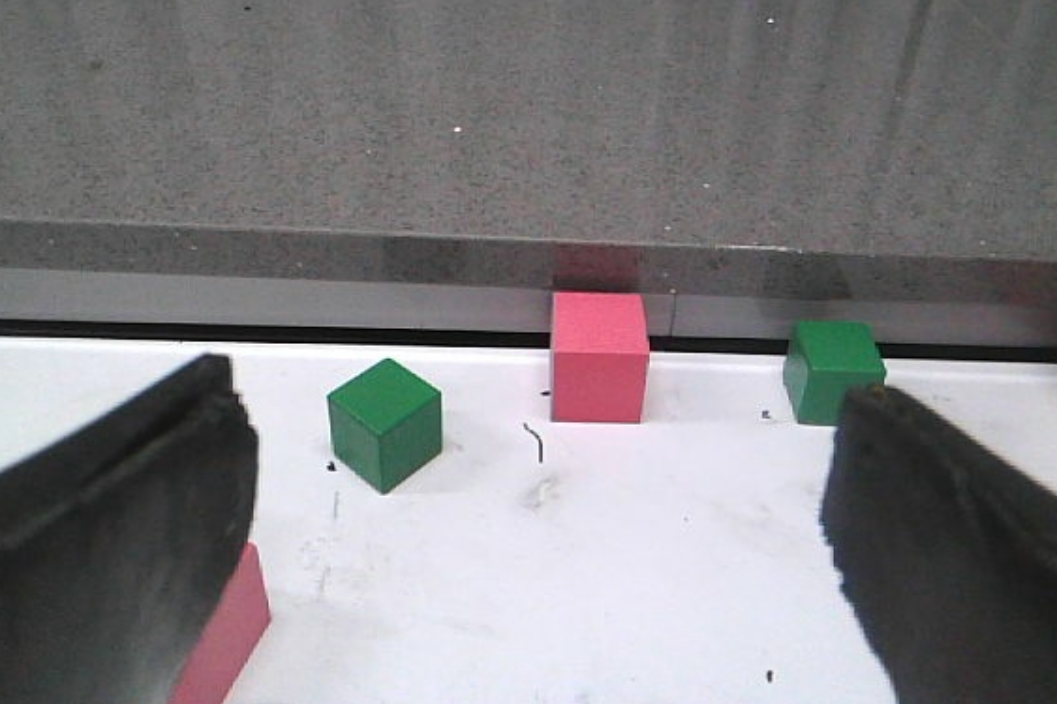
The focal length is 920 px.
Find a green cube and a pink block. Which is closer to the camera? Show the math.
Green cube: at (385, 413), depth: about 52.7 cm
Pink block: at (599, 329), depth: about 58.0 cm
Depths: 52.7 < 58.0
Closer to the camera: green cube
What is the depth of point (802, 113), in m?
0.781
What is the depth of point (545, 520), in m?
0.530
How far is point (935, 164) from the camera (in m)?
0.715
